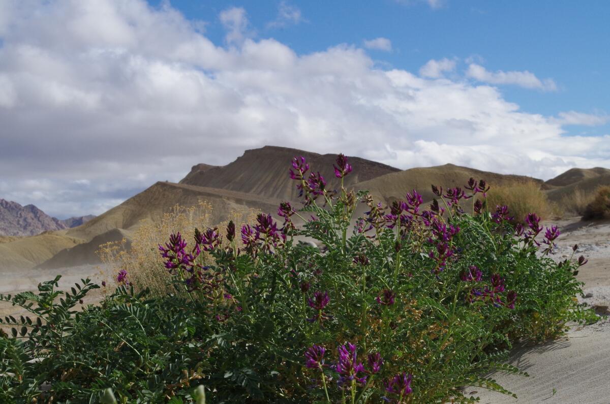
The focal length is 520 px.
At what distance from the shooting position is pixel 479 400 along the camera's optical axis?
126 inches

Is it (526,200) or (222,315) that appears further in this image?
(526,200)

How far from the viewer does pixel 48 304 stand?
2883 mm

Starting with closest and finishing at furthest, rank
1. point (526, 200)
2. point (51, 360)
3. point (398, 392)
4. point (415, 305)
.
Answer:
point (398, 392) < point (51, 360) < point (415, 305) < point (526, 200)

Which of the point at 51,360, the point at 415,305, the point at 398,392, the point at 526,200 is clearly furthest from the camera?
the point at 526,200

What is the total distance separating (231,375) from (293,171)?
1.43 metres

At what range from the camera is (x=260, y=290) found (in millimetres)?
3047

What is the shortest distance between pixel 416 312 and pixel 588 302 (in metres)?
3.58

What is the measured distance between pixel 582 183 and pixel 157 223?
120 ft

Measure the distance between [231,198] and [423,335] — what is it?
158 feet

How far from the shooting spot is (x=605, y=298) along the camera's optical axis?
5887 millimetres

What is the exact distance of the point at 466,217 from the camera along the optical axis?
4.20 m

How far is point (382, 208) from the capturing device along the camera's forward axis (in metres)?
3.82

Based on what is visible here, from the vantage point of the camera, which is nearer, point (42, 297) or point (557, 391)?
point (42, 297)

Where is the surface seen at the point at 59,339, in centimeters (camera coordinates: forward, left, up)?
(286, 134, -75)

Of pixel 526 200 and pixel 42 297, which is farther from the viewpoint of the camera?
pixel 526 200

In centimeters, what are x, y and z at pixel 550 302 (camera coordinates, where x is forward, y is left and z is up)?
(411, -193, -79)

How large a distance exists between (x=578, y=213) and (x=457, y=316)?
71.1 feet

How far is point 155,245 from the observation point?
876 centimetres

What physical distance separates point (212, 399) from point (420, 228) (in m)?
2.06

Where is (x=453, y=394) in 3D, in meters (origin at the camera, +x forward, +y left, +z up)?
(3.17, -0.90, -1.17)

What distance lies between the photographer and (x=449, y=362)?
299cm

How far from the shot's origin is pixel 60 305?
284 centimetres
